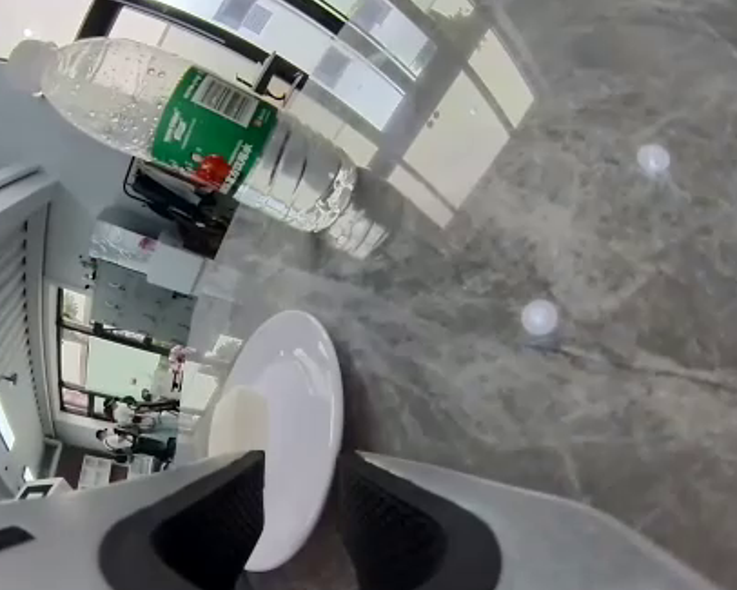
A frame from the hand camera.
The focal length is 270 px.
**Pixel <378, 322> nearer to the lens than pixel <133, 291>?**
Yep.

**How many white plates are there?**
One

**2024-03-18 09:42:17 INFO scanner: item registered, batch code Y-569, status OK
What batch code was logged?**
Y-569

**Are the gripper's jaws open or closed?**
The gripper's jaws are open.

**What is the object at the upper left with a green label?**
A clear plastic bottle

